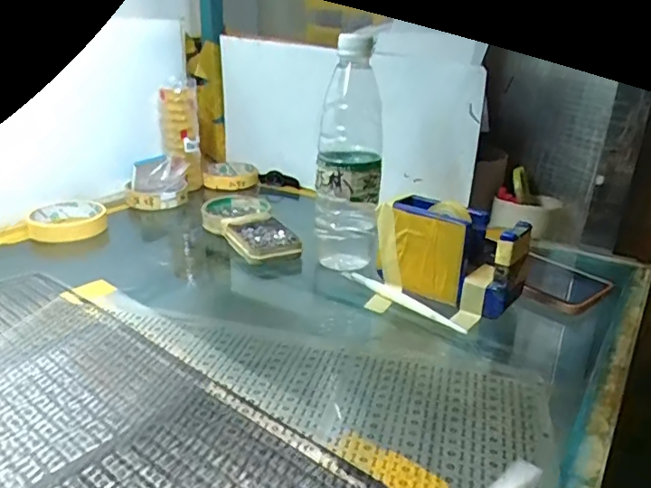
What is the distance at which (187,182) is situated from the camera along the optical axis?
2.673 feet

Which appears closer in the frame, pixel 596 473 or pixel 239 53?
pixel 596 473

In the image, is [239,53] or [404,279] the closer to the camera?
[404,279]

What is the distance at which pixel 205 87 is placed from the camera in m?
0.906

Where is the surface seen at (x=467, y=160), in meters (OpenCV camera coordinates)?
(0.179, -0.105, 0.696)

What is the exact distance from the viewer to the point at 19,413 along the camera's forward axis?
1.145 feet

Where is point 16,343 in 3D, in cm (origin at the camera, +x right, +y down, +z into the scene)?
(-23.7, 7.7, 42.4)

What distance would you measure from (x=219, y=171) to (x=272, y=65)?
0.760ft

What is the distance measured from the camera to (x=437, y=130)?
0.698m

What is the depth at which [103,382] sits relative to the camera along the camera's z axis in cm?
38.3

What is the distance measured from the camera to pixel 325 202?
56.4 cm

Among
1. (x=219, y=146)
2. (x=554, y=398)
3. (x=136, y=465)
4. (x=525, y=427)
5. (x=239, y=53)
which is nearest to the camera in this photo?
(x=136, y=465)

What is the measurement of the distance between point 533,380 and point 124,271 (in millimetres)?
630

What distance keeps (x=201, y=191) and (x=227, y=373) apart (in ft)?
1.680

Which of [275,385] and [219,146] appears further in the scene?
[219,146]

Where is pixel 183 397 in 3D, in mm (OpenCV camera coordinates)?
(-95, 102, 369)

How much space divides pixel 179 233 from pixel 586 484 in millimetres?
663

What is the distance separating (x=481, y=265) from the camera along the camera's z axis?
51.5 centimetres

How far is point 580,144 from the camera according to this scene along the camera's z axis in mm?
611

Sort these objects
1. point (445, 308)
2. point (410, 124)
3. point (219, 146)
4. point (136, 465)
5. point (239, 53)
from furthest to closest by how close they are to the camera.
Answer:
point (219, 146), point (239, 53), point (410, 124), point (445, 308), point (136, 465)

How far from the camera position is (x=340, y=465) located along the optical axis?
0.313m

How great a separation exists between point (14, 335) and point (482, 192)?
55.4 centimetres

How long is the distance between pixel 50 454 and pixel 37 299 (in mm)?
213
